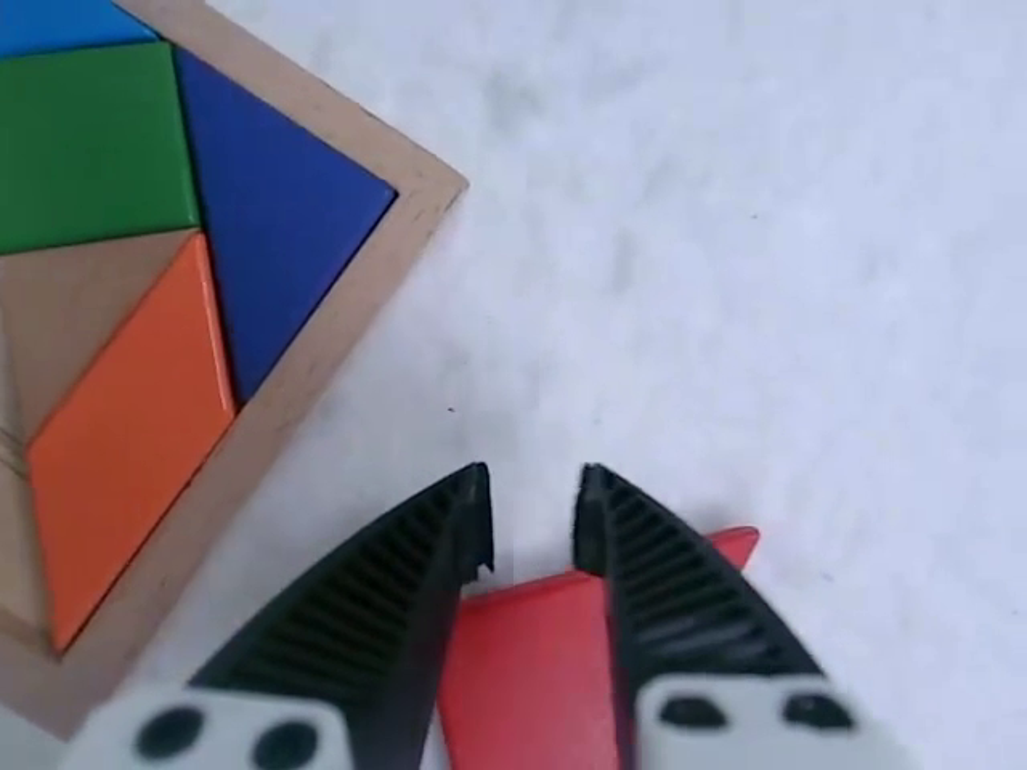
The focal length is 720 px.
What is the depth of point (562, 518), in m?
0.141
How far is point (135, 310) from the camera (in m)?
0.129
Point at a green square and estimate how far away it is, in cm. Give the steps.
Position in the image: (93, 148)
Edges: (73, 51), (100, 238)
Apparent size = √((100 - 73)² + (238 - 51)²) = 189 px
Actual size ≈ 3.3 cm
Depth = focal length × actual size / apparent size = 720 × 3.3 / 189 = 12.6 cm
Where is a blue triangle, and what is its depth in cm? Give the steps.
Position in the image: (291, 207)
Edges: (206, 226), (394, 193)
Apparent size = √((394 - 206)² + (226 - 193)²) = 191 px
Actual size ≈ 3.4 cm
Depth = focal length × actual size / apparent size = 720 × 3.4 / 191 = 12.8 cm
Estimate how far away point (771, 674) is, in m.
0.081
